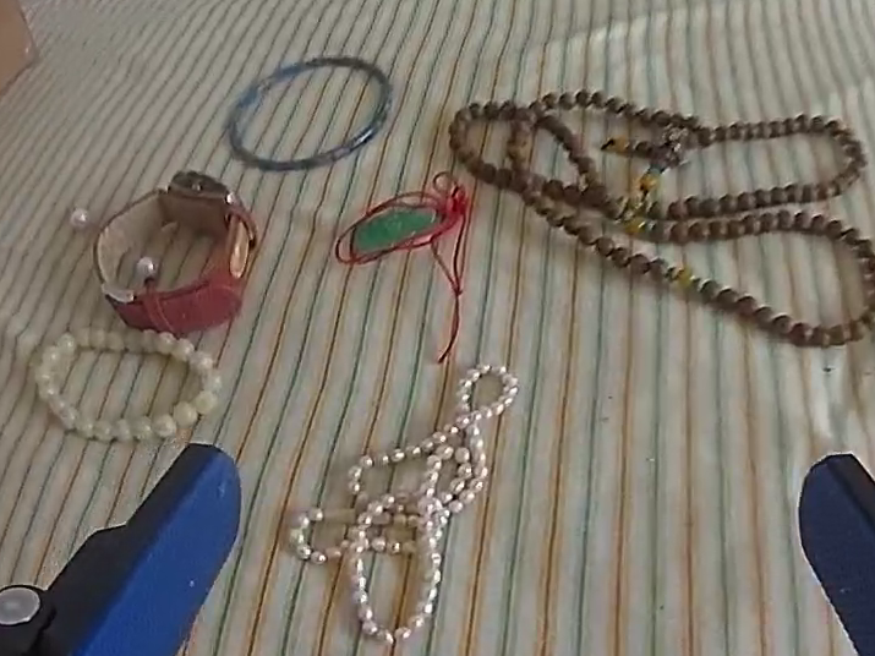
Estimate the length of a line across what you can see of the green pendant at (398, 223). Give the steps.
True size ≈ 3.0 cm
Opposite edges: (350, 248), (429, 208)
Size in the image = √((429 − 350)² + (248 − 208)²) = 89 px
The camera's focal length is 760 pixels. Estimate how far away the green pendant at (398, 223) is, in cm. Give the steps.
Distance = focal length × true size / size in the image = 760 × 3.0 / 89 = 25.6 cm
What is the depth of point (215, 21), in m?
0.35
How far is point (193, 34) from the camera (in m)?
0.35
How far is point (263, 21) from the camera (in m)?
0.35
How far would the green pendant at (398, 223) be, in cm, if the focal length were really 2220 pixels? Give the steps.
Distance = focal length × true size / size in the image = 2220 × 3.0 / 89 = 74.8 cm
